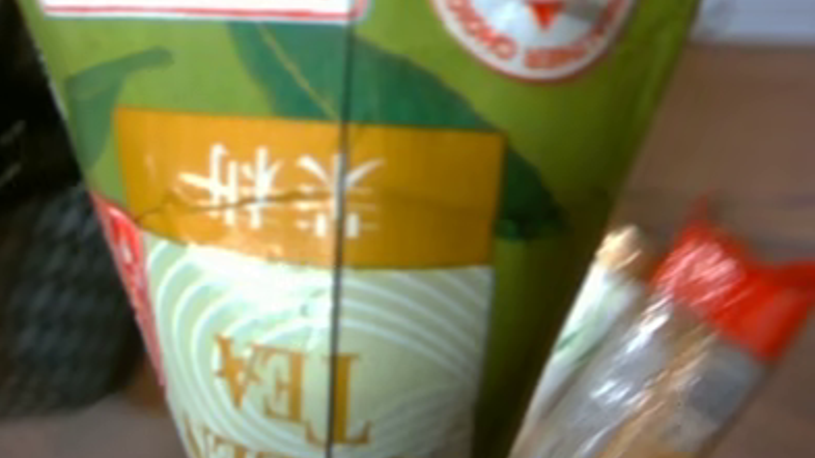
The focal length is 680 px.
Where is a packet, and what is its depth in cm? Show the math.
Location: (654, 401)
Endpoints: (609, 338), (726, 426)
Span in pixels = √((726 - 609)² + (426 - 338)²) = 146 px
True span ≈ 8.1 cm
Depth = focal length · true span / span in pixels = 680 · 8.1 / 146 = 37.7 cm
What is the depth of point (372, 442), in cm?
6.1
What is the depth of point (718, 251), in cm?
36.3
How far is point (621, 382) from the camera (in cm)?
37.3
